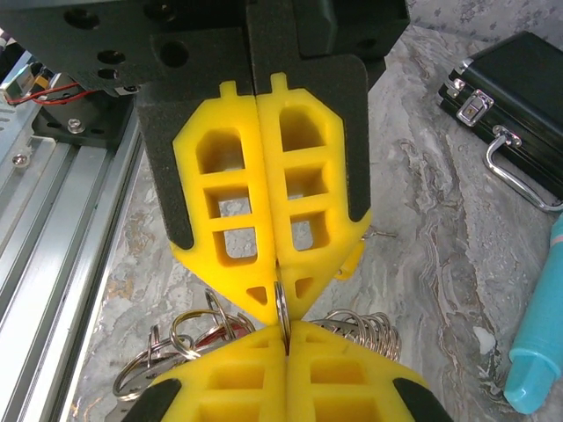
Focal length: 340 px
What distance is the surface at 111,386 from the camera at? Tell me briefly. 203 millimetres, roughly.
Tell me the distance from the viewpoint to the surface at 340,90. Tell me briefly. Roughly 78 millimetres from the viewpoint.
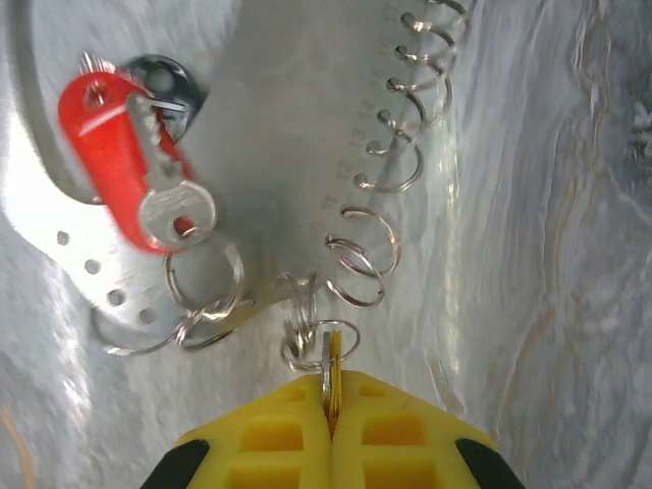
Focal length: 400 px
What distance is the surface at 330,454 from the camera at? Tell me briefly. 60 millimetres, roughly.
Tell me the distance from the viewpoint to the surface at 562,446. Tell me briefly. Roughly 155 millimetres from the viewpoint.
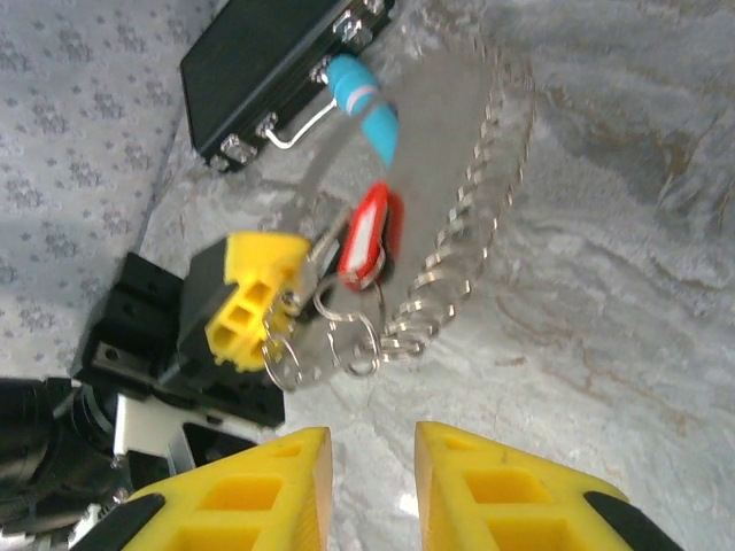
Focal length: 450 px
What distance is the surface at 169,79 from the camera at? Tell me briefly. 770 millimetres, roughly.
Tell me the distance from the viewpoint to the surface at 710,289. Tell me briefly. Roughly 260 millimetres from the viewpoint.
